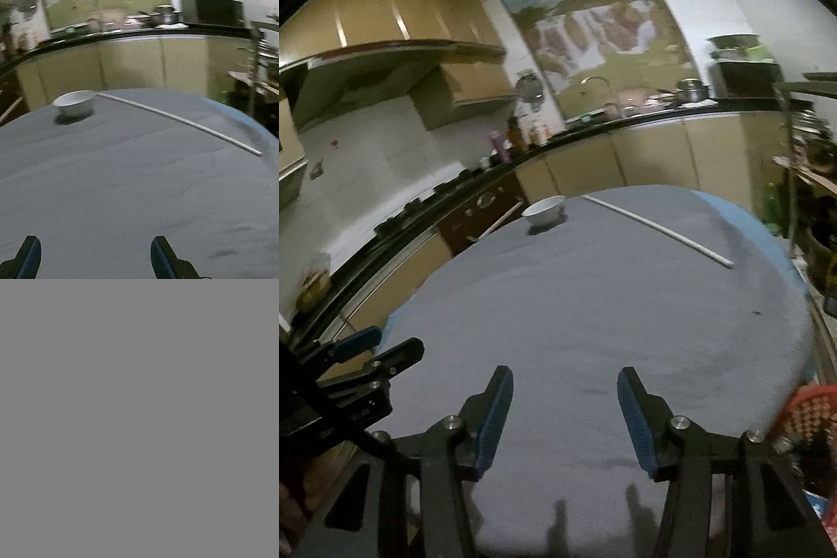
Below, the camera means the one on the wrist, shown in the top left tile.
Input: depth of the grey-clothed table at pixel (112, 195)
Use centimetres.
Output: 33.9cm
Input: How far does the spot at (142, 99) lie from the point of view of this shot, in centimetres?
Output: 68.0cm
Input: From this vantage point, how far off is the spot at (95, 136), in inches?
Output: 19.8in
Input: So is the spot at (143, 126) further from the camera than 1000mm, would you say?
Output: no
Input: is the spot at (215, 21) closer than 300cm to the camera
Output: yes
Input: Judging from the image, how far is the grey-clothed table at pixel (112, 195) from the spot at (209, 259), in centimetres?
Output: 17.6cm
